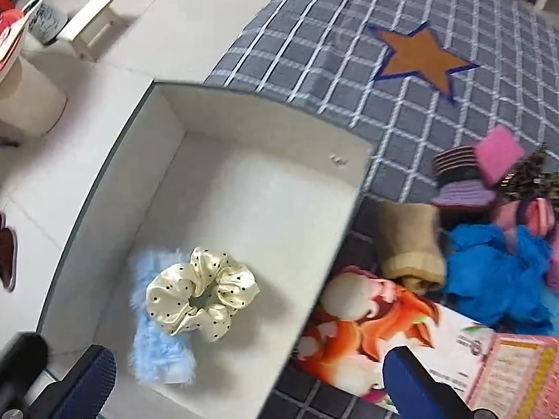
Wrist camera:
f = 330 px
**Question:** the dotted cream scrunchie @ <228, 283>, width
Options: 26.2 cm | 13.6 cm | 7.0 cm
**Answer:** 7.0 cm

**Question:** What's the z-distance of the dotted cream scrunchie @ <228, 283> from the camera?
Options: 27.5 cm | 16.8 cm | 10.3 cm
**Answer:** 27.5 cm

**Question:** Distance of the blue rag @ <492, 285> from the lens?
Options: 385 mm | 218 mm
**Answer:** 218 mm

